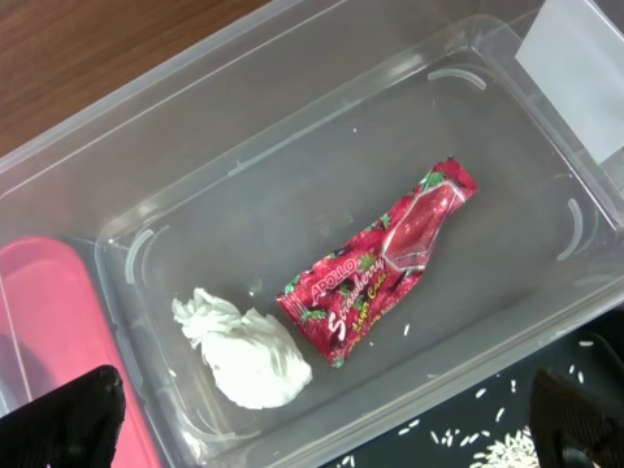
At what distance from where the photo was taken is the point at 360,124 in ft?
0.926

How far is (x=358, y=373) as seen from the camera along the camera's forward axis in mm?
246

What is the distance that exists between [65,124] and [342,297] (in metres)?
0.167

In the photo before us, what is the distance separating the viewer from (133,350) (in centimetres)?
26.8

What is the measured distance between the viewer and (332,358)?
241 mm

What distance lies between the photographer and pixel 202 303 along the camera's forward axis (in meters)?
0.248

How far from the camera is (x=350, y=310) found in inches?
9.50

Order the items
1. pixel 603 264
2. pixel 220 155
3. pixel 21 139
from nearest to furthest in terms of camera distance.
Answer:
pixel 603 264 → pixel 220 155 → pixel 21 139

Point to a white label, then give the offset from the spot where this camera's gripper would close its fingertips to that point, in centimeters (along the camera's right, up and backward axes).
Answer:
(596, 78), offset (13.7, 11.1, -10.6)

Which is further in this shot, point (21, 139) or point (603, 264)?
point (21, 139)

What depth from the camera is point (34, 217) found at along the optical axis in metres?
0.235

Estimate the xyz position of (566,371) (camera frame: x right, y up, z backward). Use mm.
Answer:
(141, -76, -228)

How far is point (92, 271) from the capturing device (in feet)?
0.918

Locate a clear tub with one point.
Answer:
(69, 143)

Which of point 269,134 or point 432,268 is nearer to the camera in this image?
point 432,268

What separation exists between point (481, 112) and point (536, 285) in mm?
115

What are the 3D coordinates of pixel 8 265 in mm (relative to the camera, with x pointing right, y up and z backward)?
(-148, -16, -209)

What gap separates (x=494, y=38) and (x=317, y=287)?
203 mm

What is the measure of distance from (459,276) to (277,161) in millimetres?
139
